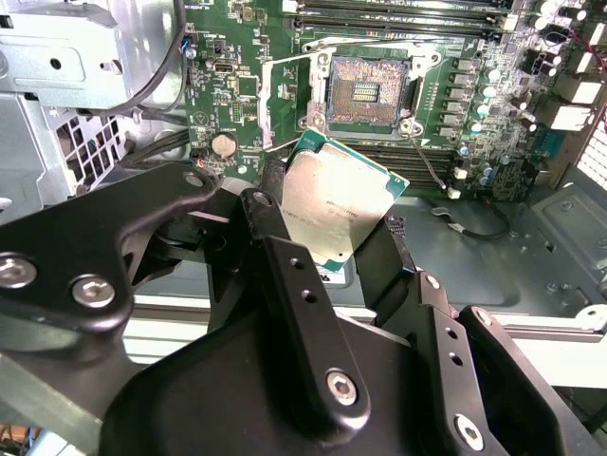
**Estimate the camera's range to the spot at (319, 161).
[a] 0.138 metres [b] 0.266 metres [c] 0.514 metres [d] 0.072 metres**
[a]

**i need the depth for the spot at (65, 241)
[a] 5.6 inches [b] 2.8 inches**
[b]

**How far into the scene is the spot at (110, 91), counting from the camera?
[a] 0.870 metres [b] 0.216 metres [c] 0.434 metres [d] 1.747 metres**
[b]

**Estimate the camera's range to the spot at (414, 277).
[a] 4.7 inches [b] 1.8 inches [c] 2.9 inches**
[a]

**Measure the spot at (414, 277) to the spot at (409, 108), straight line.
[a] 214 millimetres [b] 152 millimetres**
[a]

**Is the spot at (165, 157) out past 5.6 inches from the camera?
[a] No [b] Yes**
[b]

